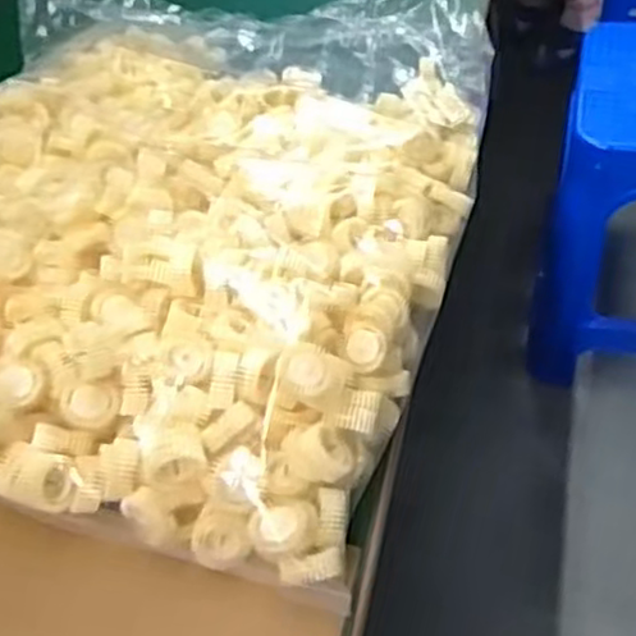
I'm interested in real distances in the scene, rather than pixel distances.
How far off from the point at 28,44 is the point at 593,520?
987mm

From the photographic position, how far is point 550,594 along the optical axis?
3.925 ft

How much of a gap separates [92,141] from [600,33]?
0.882 metres

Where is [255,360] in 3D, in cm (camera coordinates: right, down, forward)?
(-3.4, 2.4, 49.6)

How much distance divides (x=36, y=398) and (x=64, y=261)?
3.97 inches

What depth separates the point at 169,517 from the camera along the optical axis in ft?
1.559

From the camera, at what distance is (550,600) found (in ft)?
3.908

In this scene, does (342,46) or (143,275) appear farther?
(342,46)

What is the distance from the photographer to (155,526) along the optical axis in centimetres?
47.4

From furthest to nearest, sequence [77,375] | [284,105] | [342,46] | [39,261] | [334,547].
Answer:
1. [342,46]
2. [284,105]
3. [39,261]
4. [77,375]
5. [334,547]

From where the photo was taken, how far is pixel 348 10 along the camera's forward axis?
73.3 centimetres

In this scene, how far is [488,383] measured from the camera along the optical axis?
1405 millimetres

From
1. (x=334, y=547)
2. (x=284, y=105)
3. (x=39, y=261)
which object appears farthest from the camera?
(x=284, y=105)

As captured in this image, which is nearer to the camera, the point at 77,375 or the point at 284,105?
the point at 77,375

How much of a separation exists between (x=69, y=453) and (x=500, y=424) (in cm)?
96.4

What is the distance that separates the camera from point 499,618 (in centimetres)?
116.3

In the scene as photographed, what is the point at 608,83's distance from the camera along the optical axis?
1183mm

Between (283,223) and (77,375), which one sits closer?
(77,375)

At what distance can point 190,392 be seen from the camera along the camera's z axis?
0.503m

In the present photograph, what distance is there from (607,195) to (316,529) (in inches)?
32.74

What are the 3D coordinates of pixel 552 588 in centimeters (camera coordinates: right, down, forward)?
(33.6, 38.7, 120.4)

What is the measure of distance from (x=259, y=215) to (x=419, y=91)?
0.606ft

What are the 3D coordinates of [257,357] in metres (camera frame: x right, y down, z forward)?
(-0.032, 0.022, 0.497)
